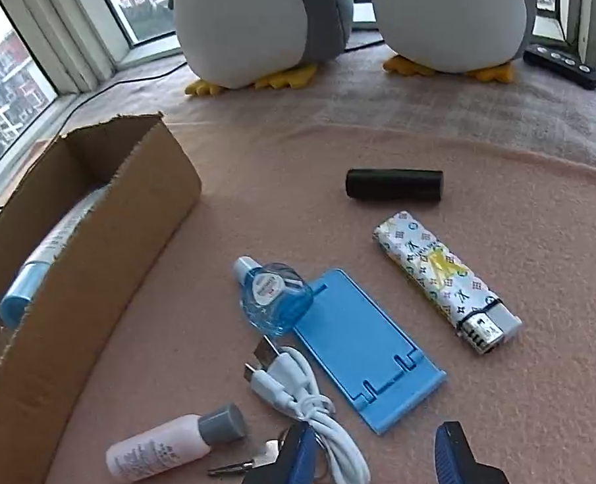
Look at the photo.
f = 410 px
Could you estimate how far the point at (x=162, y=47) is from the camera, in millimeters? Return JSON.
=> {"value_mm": 560}
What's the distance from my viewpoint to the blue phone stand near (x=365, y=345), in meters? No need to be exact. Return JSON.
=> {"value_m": 0.17}
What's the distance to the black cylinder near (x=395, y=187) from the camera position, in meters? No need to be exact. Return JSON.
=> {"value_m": 0.21}
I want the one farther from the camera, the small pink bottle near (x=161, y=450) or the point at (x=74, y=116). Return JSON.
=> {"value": "point at (x=74, y=116)"}
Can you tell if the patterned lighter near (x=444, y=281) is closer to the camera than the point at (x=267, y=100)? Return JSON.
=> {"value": true}
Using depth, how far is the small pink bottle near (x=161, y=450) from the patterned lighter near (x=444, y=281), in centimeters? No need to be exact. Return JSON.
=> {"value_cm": 14}
